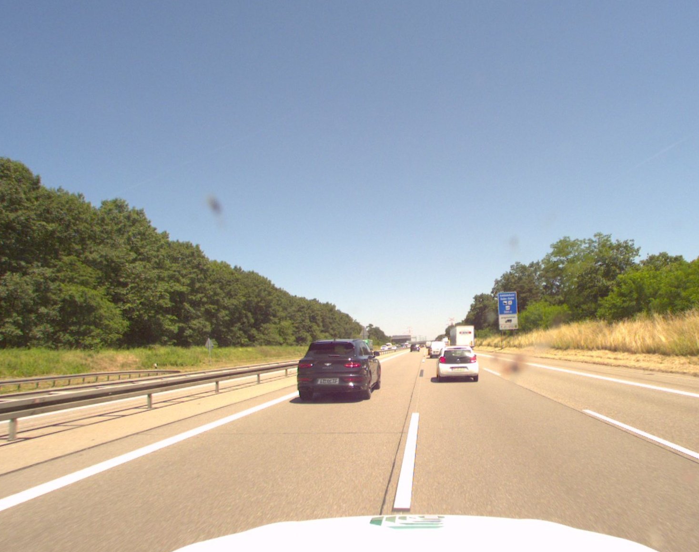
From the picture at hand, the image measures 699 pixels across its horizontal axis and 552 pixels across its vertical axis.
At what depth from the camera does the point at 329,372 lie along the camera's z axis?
10.3 m

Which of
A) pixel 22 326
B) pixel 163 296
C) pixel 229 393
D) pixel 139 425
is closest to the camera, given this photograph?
pixel 139 425

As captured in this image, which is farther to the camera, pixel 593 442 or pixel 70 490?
pixel 593 442

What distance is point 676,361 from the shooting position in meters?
20.5

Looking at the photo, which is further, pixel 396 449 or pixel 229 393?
pixel 229 393

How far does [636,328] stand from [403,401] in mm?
25160

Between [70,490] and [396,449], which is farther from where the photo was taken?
[396,449]

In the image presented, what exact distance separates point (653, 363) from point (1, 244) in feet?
172

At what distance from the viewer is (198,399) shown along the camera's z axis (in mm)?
14134

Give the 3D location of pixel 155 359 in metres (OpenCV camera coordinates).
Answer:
(-19.53, 8.72, 49.37)

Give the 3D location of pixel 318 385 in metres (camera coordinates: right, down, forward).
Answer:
(-0.64, 2.42, 10.18)

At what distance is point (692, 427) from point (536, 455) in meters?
3.50

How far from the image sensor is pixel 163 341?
71219mm

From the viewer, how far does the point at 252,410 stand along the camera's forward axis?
11034mm

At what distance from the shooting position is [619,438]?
6.28 meters

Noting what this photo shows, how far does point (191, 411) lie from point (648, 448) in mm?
9707

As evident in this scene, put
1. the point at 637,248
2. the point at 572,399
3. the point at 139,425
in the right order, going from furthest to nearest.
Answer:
the point at 637,248, the point at 572,399, the point at 139,425

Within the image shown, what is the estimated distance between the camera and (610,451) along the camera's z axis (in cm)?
548

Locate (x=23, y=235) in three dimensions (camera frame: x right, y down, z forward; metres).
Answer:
(-31.58, -3.43, 50.49)

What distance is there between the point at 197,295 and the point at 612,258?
63750 millimetres

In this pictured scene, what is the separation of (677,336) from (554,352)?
19.1m

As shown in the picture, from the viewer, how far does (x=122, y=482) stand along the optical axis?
17.4ft

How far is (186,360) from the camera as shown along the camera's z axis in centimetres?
5488
